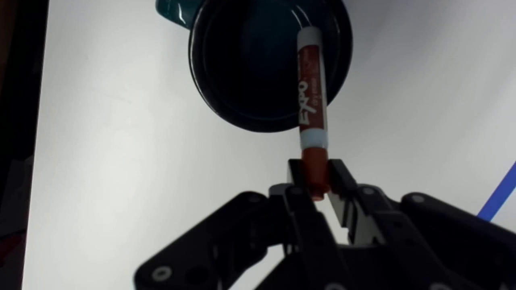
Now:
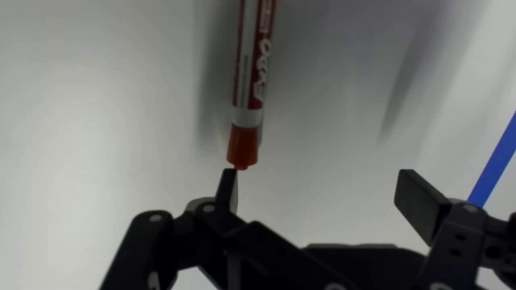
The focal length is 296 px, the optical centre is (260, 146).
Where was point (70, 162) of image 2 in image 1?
hidden
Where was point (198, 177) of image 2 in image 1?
hidden
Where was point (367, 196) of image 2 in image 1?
hidden
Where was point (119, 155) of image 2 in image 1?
hidden
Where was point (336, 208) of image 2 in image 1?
hidden
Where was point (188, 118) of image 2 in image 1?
hidden
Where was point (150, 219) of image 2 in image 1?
on the gripper
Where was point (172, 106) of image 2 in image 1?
hidden
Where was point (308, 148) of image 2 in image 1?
hidden
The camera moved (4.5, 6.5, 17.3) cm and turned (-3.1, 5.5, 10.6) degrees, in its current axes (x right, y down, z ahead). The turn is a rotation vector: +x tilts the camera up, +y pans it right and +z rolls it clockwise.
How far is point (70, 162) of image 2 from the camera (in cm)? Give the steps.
Match in image 1: hidden, so can't triangulate
Depth by eye ≈ 16.5 cm
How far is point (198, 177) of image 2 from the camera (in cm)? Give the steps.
Match in image 1: hidden, so can't triangulate
Depth by eye ≈ 18.8 cm
